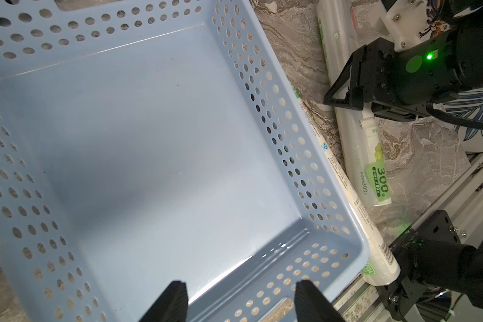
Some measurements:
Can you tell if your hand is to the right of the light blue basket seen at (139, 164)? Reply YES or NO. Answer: YES.
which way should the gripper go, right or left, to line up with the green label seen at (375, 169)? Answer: Right.
